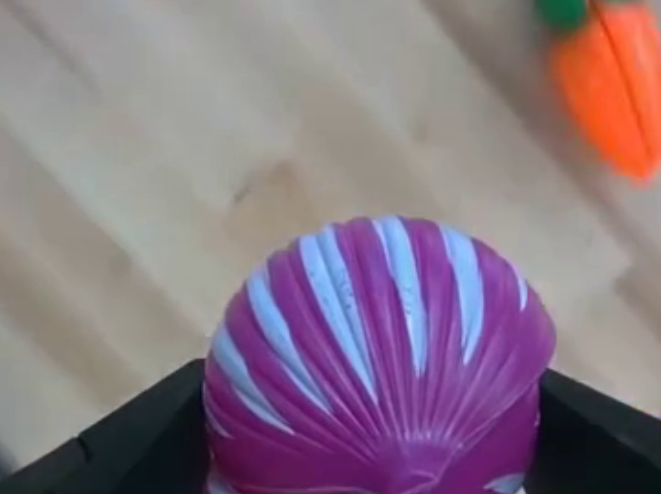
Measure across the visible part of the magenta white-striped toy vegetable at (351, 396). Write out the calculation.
Actual size ≈ 5.1 cm
Endpoints: (205, 369), (538, 432)
Size in pixels = √((538 - 205)² + (432 - 369)²) = 339 px
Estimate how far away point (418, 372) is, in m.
0.080
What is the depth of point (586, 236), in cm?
28.7
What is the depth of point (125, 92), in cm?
27.9
